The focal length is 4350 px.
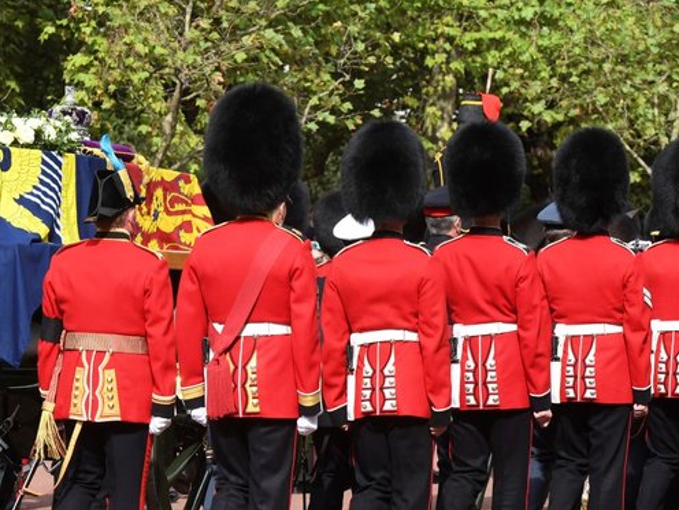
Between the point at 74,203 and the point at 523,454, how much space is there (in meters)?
2.63

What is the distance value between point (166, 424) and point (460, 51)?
3918 cm

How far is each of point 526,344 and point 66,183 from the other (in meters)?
2.62

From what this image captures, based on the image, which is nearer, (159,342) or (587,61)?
(159,342)

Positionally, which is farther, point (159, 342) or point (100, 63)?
point (100, 63)

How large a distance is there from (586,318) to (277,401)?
3.12m

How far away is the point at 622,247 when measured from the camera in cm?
1879

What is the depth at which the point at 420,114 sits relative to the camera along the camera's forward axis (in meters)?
56.4

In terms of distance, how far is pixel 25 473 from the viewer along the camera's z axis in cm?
1784

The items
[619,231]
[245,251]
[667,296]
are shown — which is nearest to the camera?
[245,251]

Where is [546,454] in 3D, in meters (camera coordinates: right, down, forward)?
(1.00, 0.96, 21.01)

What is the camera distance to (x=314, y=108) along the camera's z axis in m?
47.1

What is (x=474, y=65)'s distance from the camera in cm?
5417

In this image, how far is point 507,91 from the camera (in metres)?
53.0

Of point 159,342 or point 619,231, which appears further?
point 619,231

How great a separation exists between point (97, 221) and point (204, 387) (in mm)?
962

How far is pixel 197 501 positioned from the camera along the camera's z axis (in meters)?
19.2

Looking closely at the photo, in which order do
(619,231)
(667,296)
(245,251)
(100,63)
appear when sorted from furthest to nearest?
(100,63)
(619,231)
(667,296)
(245,251)

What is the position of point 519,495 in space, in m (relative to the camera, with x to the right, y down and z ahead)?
(0.74, 0.98, 17.81)

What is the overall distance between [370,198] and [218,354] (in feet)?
4.59

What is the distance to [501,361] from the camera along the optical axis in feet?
57.7

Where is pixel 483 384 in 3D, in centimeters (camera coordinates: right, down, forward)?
(58, 52, 1759)

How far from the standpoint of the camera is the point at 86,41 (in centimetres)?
4273
